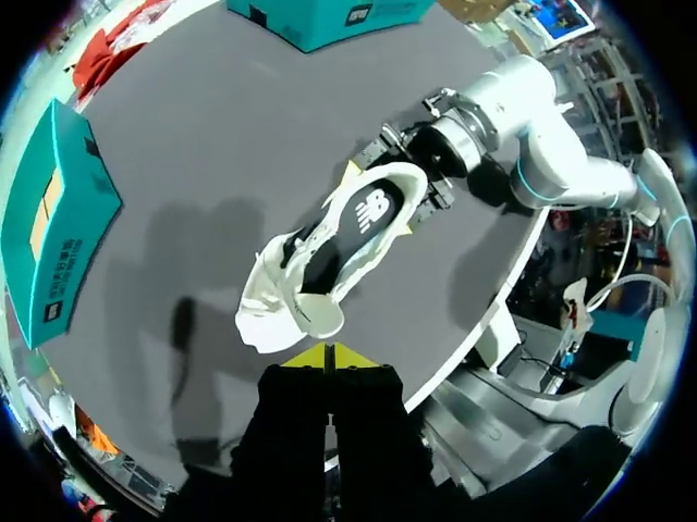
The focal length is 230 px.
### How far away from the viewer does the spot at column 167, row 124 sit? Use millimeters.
Approx. 242 mm

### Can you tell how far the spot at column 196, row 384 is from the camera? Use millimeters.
Approx. 287 mm

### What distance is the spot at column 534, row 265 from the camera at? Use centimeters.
Approx. 138.0 cm

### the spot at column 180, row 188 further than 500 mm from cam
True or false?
False

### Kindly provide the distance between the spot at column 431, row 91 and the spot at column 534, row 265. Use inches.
Approx. 69.8 in

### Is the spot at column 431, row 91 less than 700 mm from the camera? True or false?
True

